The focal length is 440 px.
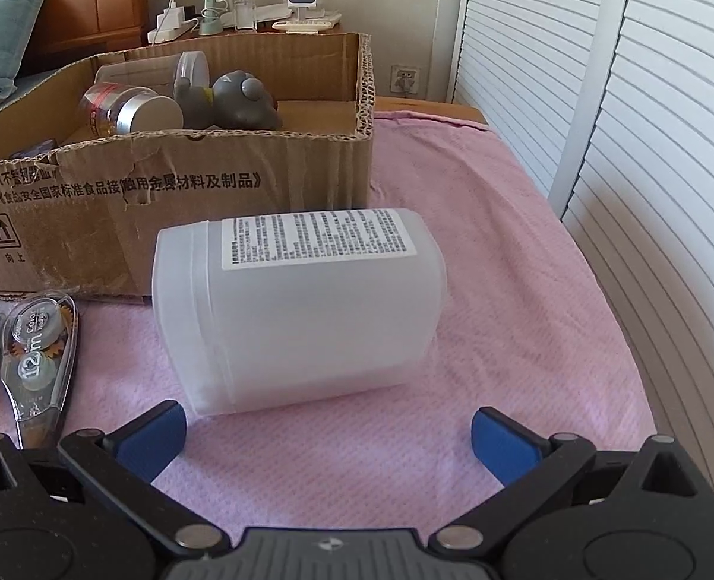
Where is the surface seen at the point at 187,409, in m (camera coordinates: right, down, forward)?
(-0.062, 0.044, 0.150)

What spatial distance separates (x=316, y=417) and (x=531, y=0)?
0.84 metres

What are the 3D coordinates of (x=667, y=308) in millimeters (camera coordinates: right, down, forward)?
(309, 15, 359)

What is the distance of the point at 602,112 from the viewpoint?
45.4 centimetres

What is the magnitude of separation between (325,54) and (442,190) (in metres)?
0.17

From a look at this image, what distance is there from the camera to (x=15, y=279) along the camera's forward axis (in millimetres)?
172

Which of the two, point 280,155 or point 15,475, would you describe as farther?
point 280,155

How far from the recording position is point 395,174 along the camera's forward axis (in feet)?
0.94

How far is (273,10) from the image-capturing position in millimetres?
964

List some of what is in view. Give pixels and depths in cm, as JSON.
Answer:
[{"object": "white translucent jar", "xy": [298, 315], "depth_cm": 11.9}, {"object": "grey toy", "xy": [239, 101], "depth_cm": 26.5}, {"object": "box", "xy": [138, 220], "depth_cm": 15.3}, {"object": "silver-capped bottle", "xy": [132, 110], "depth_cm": 22.7}]

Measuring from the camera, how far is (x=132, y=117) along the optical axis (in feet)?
0.74

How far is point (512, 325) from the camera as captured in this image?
19.0 cm

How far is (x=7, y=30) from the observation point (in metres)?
0.66

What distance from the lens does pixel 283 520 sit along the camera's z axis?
4.87 inches

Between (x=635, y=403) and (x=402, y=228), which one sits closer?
(x=402, y=228)

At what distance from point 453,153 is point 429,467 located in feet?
0.77

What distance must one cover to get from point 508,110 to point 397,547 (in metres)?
0.93

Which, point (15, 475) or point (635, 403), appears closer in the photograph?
point (15, 475)
